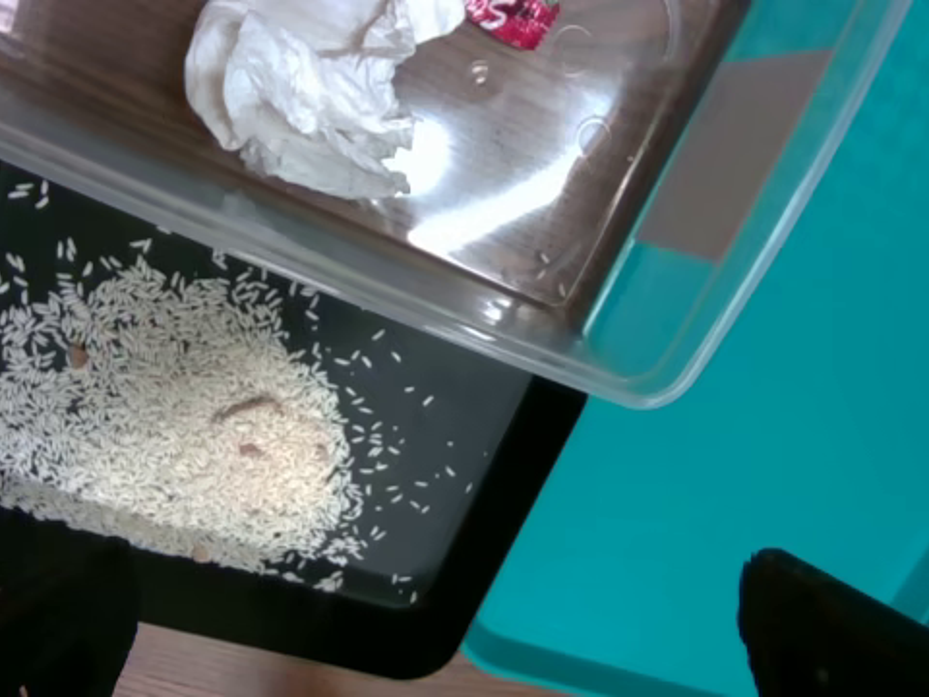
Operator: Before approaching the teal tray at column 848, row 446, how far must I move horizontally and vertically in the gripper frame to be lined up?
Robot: Move 9.2 in right and 5.4 in down.
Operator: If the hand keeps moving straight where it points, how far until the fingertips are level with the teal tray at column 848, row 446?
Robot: Still 9.1 in.
